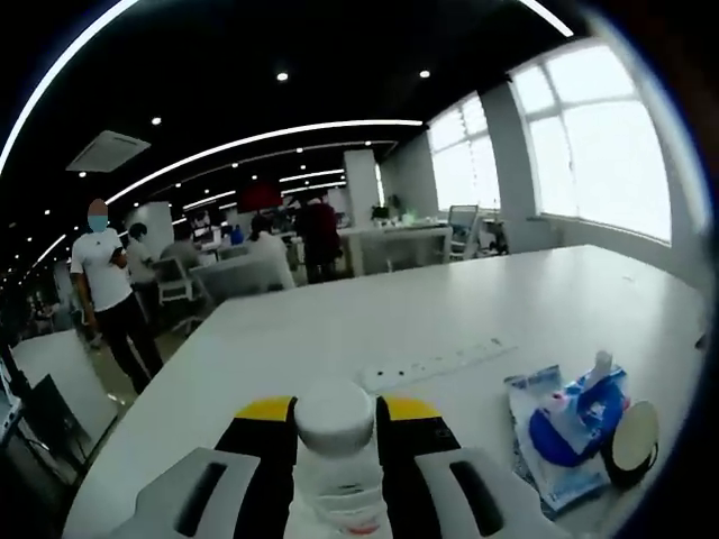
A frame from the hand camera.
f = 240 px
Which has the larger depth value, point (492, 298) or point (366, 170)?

Point (366, 170)

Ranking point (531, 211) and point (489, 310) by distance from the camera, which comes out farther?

Point (531, 211)

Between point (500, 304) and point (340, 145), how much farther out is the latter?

3.88 meters

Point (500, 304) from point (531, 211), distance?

2.31 meters

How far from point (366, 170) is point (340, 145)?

0.83 meters

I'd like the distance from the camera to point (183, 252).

2.17 meters

